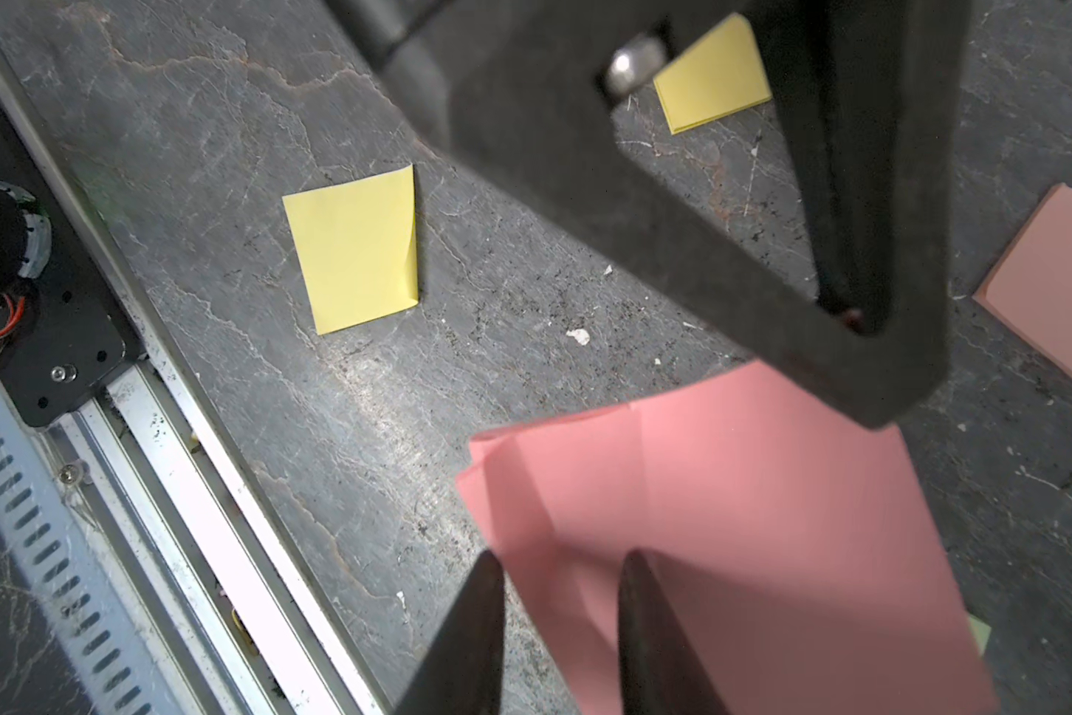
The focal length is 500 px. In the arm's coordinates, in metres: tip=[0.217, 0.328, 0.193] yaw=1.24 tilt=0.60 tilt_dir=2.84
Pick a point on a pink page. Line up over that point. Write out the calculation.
Pink page: pixel (773, 500)
Where the gripper would land: (570, 574)
Gap right in the picture ≈ 0.035 m
Gap up in the picture ≈ 0.016 m
Picture right, in the arm's axes = (cos(yaw), sin(yaw)) = (cos(1.24), sin(1.24)) = (0.325, 0.946)
Picture up, in the arm's axes = (-sin(yaw), cos(yaw)) = (-0.946, 0.325)
Move = gap right × picture right + gap up × picture up = 0.035 × (0.325, 0.946) + 0.016 × (-0.946, 0.325) = (-0.004, 0.038) m
New position = tip + move = (0.217, 0.328) + (-0.004, 0.038) = (0.213, 0.366) m
Distance to move = √((-0.004)² + 0.038²) = 0.038 m
Lined up already (within 0.02 m)? 0.038 ≥ 0.02, so no
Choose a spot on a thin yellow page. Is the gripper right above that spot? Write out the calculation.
Thin yellow page: pixel (354, 223)
Where the gripper would land: (570, 574)
Gap right in the picture ≈ -0.128 m
Gap up in the picture ≈ 0.111 m
Picture right, in the arm's axes = (cos(yaw), sin(yaw)) = (cos(1.24), sin(1.24)) = (0.325, 0.946)
Picture up, in the arm's axes = (-sin(yaw), cos(yaw)) = (-0.946, 0.325)
Move = gap right × picture right + gap up × picture up = -0.128 × (0.325, 0.946) + 0.111 × (-0.946, 0.325) = (-0.147, -0.085) m
New position = tip + move = (0.217, 0.328) + (-0.147, -0.085) = (0.070, 0.243) m
Distance to move = √((-0.147)² + (-0.085)²) = 0.170 m
Lined up (within 0.02 m)? 0.170 ≥ 0.02, so no
